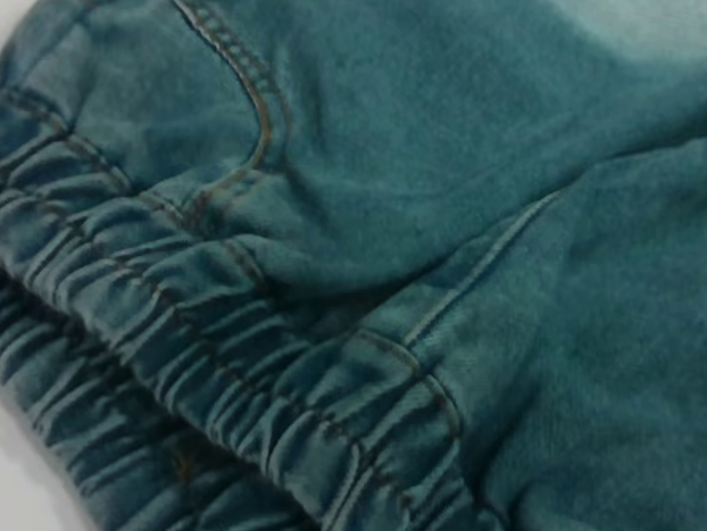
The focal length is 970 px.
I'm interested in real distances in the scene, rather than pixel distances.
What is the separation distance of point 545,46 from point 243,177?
0.449ft

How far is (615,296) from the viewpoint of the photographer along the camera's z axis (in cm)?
26.3

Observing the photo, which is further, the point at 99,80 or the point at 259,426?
the point at 99,80

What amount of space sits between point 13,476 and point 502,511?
105mm

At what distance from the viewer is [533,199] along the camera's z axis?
0.902 ft

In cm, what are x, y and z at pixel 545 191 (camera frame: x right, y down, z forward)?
(5.5, -2.1, 27.7)

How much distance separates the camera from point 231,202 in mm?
243

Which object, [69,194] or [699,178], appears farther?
[699,178]

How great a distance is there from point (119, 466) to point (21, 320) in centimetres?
4.2

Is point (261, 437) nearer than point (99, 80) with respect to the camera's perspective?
Yes

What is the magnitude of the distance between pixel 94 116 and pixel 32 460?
9.2 centimetres

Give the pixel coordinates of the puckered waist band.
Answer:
(202, 433)

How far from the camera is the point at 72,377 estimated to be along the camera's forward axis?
8.31 inches

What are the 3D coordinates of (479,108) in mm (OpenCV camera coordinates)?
(39, -48, 300)

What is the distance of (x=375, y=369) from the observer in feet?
0.710

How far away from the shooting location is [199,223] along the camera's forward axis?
237 millimetres

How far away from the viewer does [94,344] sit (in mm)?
216

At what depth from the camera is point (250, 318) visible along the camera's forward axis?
21.9cm
